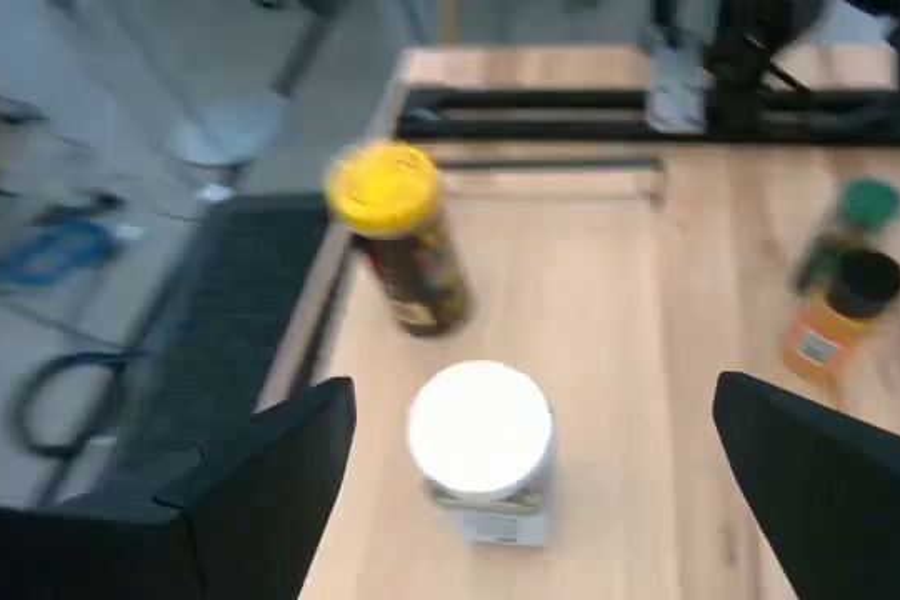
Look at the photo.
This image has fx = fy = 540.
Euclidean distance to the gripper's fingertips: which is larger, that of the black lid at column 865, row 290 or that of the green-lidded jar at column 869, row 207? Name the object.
green-lidded jar
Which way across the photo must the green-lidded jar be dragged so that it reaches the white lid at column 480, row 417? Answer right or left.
left
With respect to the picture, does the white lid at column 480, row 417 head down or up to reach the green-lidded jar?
up
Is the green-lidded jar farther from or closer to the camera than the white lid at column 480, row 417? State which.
farther
